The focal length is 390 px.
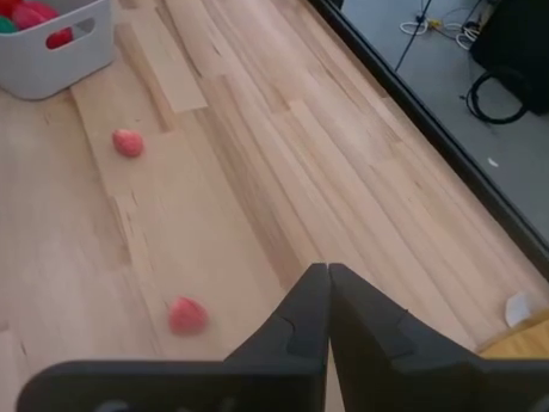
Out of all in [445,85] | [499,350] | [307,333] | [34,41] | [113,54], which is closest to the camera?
[307,333]

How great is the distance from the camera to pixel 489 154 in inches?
72.32

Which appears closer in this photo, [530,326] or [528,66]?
[530,326]

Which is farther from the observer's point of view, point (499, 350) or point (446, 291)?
point (446, 291)

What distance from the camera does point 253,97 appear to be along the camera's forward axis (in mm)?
484

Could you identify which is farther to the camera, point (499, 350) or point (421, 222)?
point (421, 222)

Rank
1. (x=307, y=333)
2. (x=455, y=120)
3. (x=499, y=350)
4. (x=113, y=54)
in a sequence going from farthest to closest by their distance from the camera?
(x=455, y=120), (x=113, y=54), (x=499, y=350), (x=307, y=333)

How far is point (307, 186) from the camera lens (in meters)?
0.42

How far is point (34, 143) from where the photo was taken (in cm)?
38.7

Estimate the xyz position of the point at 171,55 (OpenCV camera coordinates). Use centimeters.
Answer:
(-13.1, -19.1, 50.0)

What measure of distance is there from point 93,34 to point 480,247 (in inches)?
18.81

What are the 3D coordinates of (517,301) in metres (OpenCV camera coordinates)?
(0.251, 0.099, 0.384)

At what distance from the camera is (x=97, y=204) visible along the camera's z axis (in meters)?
0.36

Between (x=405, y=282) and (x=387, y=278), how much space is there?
0.02m

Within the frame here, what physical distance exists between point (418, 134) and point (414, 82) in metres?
1.74

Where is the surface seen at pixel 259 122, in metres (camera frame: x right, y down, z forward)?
(-0.017, -0.099, 0.462)

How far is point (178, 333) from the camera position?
0.31m

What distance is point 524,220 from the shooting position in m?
0.43

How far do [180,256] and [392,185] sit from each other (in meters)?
0.25

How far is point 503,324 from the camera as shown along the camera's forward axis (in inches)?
14.60

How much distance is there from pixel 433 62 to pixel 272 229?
7.231ft

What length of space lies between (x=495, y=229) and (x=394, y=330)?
0.44 metres

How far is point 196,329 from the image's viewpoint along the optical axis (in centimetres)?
31.5
